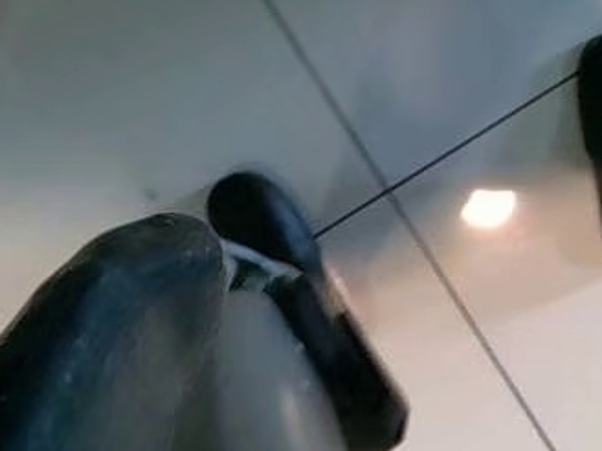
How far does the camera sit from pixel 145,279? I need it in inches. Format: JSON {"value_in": 3.1}
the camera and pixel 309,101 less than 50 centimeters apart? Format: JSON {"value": false}
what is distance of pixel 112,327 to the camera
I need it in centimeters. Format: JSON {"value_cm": 7.2}
